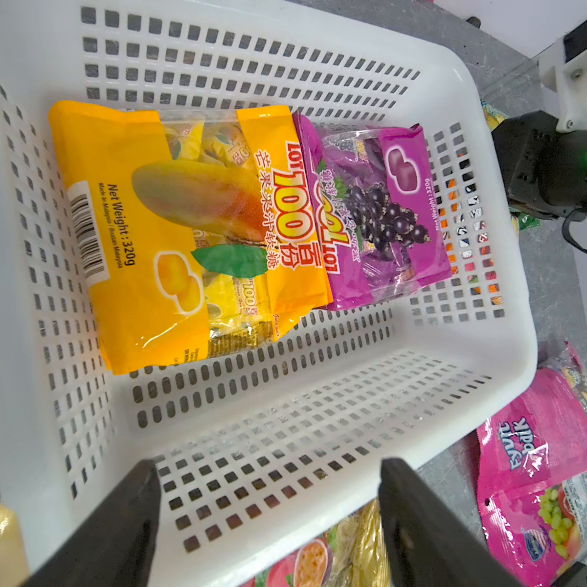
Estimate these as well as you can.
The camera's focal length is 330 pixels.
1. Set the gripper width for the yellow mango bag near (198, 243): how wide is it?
5.6 inches.
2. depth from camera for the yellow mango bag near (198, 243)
7.3 inches.
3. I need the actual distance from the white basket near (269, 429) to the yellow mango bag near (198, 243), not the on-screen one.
5.1 inches.
